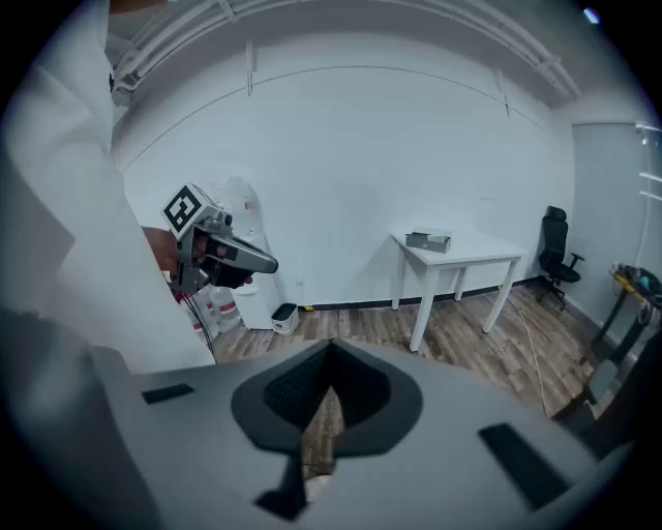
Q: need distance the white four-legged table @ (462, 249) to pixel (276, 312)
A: 1419mm
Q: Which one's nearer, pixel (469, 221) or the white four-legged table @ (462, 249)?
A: the white four-legged table @ (462, 249)
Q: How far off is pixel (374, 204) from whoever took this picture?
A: 1108mm
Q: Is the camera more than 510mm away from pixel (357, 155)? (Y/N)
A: Y
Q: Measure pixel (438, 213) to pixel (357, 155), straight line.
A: 784mm
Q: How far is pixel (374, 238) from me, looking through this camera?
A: 1209mm
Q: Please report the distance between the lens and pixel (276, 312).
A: 1269mm
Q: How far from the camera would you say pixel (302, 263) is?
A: 1323mm
